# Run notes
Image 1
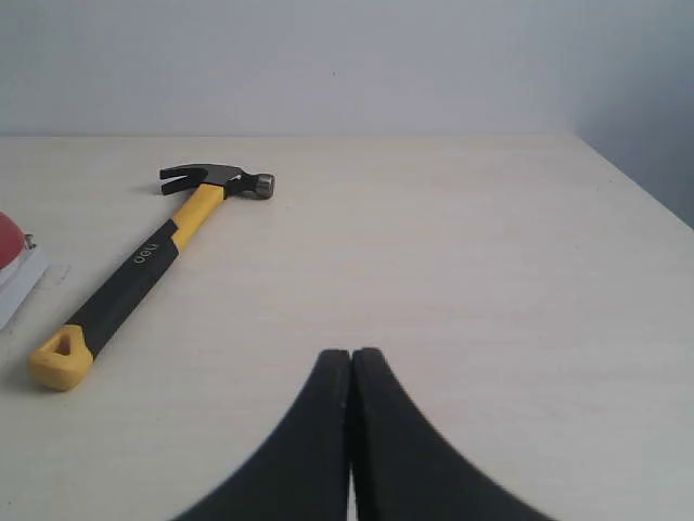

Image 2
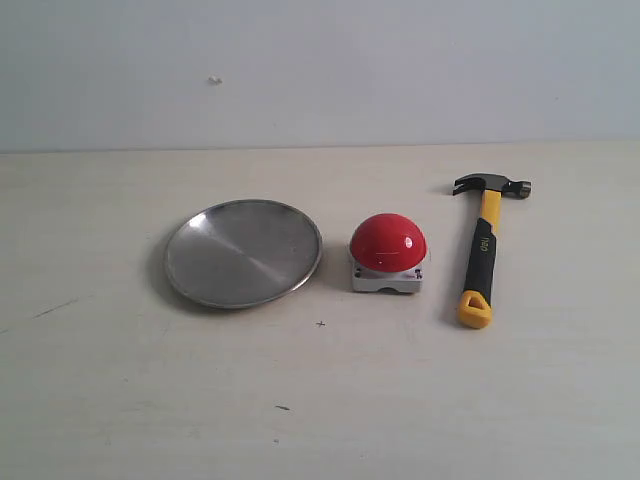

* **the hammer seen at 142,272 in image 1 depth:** 15 in
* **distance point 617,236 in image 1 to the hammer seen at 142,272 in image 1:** 17 in
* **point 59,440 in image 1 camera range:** 12 in
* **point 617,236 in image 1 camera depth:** 20 in
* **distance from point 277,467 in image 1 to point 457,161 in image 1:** 23 in
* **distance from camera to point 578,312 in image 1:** 16 in
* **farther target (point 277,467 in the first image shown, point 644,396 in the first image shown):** point 644,396 in the first image shown
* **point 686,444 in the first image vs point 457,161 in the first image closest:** point 686,444 in the first image
